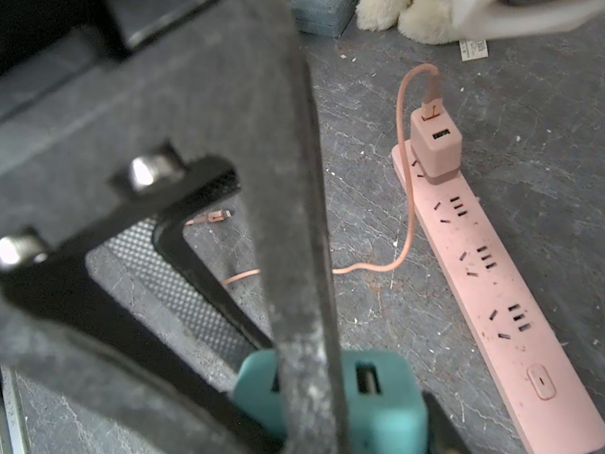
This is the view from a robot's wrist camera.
Operator: Is it correct to say that the pink power strip sits nearer to the camera than the rounded teal adapter cube at (387,410)?
Robot: no
Operator: Would the pink power strip need a longer hook than the rounded teal adapter cube at (387,410) to pull it in to the camera?
Robot: yes
Operator: From the camera's viewpoint, should the rounded teal adapter cube at (387,410) be moved left or right to close the sideways gap to the pink power strip?
Robot: right
Operator: To crop this photo so the rounded teal adapter cube at (387,410) is cut out but the pink power strip stays in, which side should be trimmed: right or left?
Robot: left
